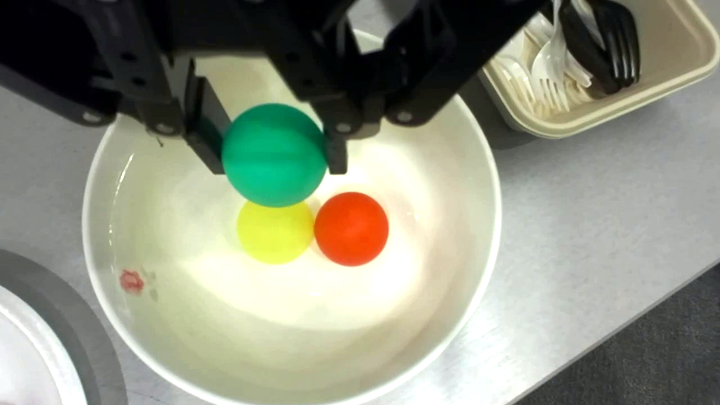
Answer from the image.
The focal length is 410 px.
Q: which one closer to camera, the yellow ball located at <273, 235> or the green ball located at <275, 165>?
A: The green ball
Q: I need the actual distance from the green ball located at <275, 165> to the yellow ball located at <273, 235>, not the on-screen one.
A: 7 centimeters
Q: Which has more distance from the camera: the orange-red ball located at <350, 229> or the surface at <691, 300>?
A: The surface at <691, 300>
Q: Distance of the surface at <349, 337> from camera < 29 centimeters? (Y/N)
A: Y
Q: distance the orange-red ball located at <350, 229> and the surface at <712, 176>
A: 26 centimeters
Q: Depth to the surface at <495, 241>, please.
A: 18 centimeters
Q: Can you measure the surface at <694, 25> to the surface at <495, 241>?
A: 22 centimeters
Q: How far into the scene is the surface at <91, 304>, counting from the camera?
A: 23 centimeters
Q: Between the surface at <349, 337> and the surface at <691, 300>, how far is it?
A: 127 centimeters
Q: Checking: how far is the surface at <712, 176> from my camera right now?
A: 29 centimeters
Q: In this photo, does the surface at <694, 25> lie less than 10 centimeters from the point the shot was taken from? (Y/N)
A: N
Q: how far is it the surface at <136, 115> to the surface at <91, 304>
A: 15 centimeters
